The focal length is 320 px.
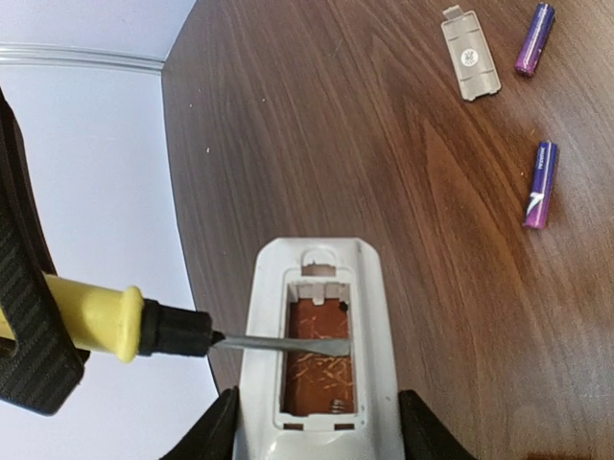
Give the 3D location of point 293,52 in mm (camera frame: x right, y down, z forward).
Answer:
(-21, -175, 267)

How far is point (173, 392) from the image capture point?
0.431m

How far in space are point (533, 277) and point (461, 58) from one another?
13.0cm

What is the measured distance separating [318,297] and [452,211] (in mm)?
108

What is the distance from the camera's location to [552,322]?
0.135m

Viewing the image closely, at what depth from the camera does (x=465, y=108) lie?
0.531 feet

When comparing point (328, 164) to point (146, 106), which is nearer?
point (328, 164)

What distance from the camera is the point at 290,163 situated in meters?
0.280

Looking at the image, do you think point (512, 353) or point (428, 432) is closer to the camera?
point (428, 432)

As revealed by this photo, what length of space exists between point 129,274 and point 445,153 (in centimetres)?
47.9

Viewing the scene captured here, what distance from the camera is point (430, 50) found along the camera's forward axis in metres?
0.172

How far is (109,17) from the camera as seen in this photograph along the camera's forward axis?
0.448 meters

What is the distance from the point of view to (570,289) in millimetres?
127

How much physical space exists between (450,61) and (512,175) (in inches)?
3.11

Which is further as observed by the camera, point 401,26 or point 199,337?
point 401,26

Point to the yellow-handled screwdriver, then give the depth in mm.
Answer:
(91, 316), 59 mm

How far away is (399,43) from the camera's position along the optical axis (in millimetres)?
187

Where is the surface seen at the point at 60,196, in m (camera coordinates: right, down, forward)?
(-0.422, -0.071, 0.419)

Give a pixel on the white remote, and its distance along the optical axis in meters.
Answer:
[371,316], 0.102 meters
